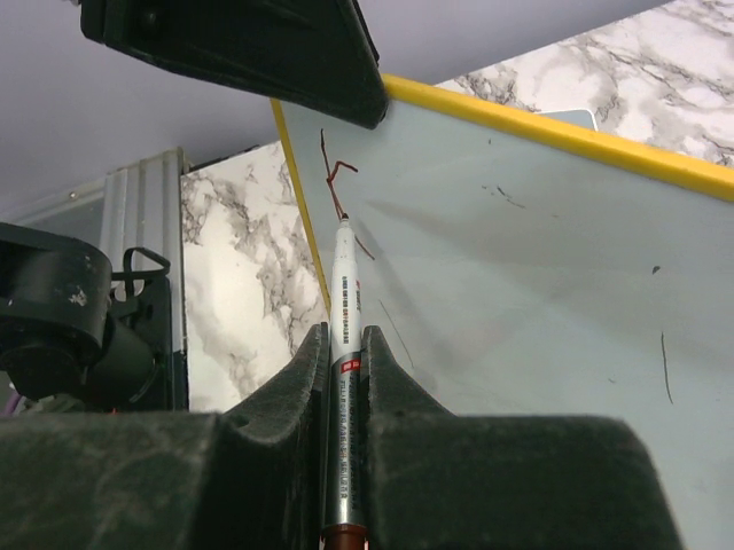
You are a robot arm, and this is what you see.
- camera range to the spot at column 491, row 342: 8 inches
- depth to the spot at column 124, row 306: 16 inches
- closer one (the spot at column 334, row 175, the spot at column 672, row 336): The spot at column 672, row 336
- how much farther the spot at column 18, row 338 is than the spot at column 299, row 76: 4 inches
